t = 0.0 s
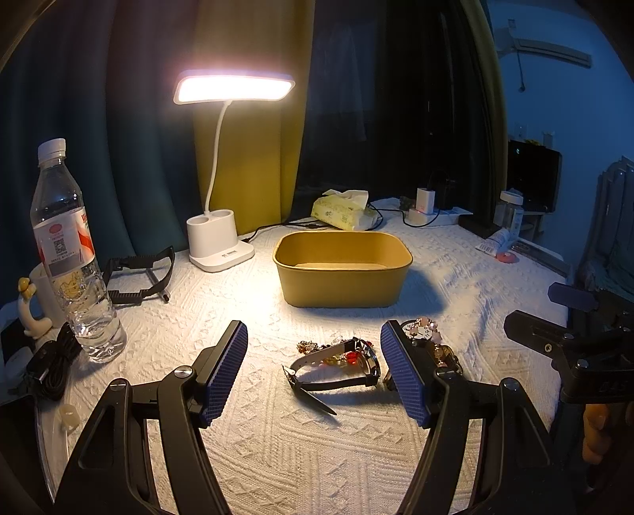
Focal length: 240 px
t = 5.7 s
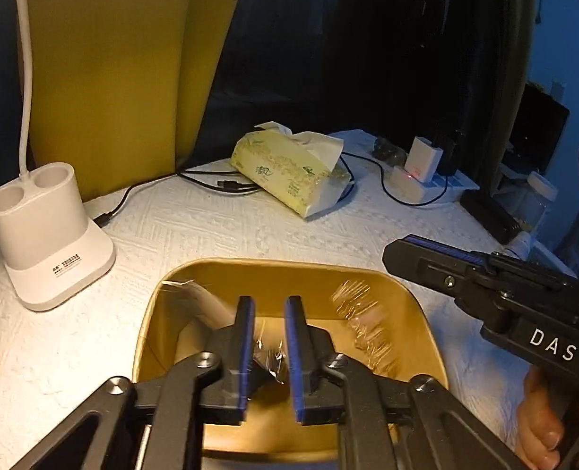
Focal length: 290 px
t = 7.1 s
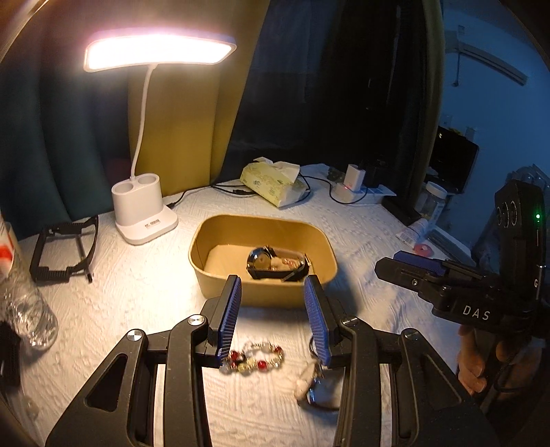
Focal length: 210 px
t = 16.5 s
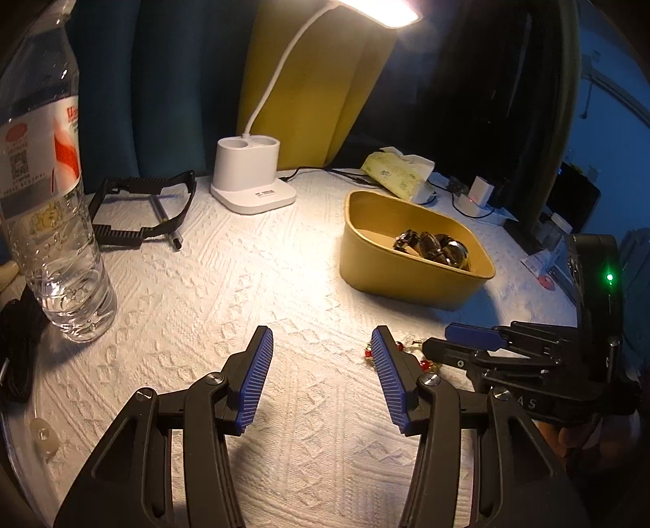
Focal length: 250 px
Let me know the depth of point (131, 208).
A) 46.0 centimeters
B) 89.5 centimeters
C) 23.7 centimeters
C
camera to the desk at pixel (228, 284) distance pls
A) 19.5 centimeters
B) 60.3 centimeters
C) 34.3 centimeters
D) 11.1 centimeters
A
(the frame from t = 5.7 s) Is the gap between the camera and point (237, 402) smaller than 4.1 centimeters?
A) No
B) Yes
A
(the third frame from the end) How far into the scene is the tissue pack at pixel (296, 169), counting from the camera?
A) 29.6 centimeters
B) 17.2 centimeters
A
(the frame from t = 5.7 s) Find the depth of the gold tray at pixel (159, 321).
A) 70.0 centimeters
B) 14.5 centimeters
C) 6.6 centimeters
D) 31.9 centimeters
B
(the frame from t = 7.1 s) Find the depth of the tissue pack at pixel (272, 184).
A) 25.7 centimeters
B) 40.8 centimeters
B
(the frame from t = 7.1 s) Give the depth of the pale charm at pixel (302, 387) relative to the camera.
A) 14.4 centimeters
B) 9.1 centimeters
A
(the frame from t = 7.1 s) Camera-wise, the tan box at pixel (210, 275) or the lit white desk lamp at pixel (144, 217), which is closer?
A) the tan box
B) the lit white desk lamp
A
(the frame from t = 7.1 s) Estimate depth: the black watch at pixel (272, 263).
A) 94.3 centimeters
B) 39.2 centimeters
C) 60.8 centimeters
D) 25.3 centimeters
D
